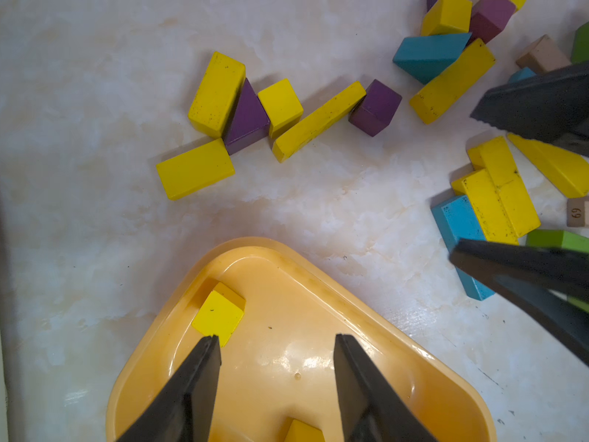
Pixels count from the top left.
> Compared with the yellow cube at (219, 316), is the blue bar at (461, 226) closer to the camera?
no
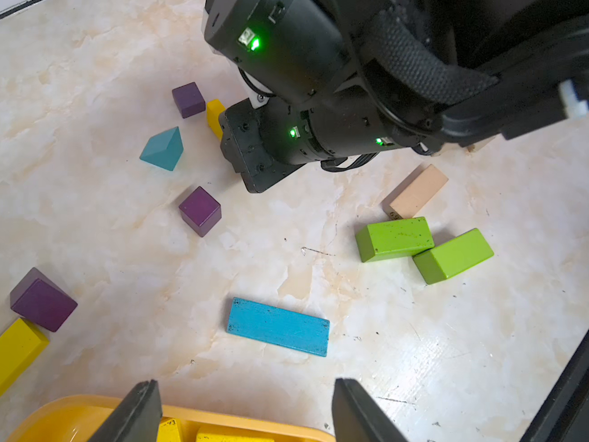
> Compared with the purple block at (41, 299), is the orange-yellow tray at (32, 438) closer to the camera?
yes
